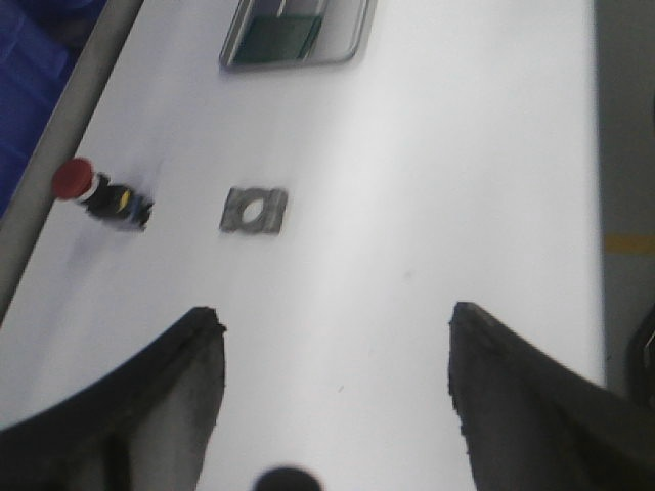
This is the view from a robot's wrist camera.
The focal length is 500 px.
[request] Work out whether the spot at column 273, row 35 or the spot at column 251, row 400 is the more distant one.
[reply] Of the pair the spot at column 273, row 35 and the spot at column 251, row 400, the one farther out is the spot at column 273, row 35.
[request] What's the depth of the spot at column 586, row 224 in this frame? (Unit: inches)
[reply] Along the camera's viewing axis, the spot at column 586, row 224 is 12.1in out.
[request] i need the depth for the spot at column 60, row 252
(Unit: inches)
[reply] From the viewpoint of this photo, the spot at column 60, row 252 is 18.7in away.
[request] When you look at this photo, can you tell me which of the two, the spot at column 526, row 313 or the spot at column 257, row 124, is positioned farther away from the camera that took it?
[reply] Of the spot at column 526, row 313 and the spot at column 257, row 124, the one with the larger depth is the spot at column 257, row 124.
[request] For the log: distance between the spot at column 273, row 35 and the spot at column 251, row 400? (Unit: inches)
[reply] The actual distance between the spot at column 273, row 35 and the spot at column 251, row 400 is close to 13.3in.
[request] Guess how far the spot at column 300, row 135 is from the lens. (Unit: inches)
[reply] The camera sees the spot at column 300, row 135 at a depth of 16.8in.
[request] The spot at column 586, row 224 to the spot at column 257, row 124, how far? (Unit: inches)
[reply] Measured in 3D, the distance from the spot at column 586, row 224 to the spot at column 257, row 124 is 10.9in.
